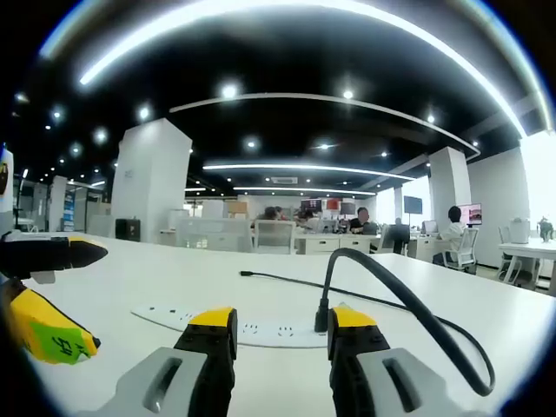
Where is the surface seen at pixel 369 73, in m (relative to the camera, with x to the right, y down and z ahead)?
(1.180, -1.944, 1.642)

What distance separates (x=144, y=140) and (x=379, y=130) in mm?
4227

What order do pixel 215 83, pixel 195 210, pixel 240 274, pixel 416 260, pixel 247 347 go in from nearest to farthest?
pixel 247 347 → pixel 240 274 → pixel 416 260 → pixel 215 83 → pixel 195 210

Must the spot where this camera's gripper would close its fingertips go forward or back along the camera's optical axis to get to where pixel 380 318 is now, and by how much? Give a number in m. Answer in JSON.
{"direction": "forward", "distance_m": 0.079}

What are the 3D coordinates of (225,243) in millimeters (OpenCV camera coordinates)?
(-317, 138, 1018)

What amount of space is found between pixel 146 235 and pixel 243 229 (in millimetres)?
1878

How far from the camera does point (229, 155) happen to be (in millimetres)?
4612

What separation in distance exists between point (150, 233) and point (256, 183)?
3516 mm

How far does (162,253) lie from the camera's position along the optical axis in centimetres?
61.8

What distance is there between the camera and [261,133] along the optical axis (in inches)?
141.88

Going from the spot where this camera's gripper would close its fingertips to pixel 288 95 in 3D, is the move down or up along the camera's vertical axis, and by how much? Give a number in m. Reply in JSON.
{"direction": "up", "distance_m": 1.781}

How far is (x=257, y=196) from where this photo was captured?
17.672 ft

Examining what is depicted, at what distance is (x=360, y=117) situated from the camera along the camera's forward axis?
8.967 feet

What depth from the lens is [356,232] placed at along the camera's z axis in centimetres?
300.4

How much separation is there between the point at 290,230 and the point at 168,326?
1882 mm

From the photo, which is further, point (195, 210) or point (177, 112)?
point (195, 210)

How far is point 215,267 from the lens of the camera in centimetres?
50.8

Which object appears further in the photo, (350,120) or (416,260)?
(350,120)

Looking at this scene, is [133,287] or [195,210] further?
[195,210]

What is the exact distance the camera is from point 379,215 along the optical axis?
542.6 cm

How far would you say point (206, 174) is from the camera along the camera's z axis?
5.035 metres

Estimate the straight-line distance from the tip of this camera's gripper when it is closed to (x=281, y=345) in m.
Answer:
0.088

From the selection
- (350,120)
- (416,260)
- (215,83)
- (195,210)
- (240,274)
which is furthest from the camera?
(195,210)

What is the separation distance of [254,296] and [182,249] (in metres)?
0.596

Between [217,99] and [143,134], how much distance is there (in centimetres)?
130.7

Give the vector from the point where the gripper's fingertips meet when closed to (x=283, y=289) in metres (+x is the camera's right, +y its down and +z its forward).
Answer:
(-0.006, 0.085, 0.221)

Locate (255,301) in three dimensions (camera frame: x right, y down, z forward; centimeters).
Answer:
(-4.2, 13.8, 28.4)
